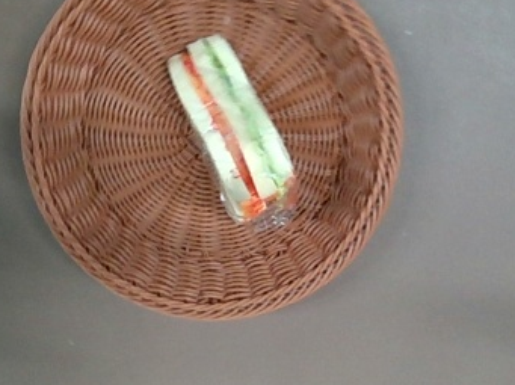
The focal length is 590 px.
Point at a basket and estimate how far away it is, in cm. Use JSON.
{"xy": [343, 33], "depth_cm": 42.9}
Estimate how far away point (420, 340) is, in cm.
54.1
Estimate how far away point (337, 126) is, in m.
0.484
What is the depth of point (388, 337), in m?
0.543
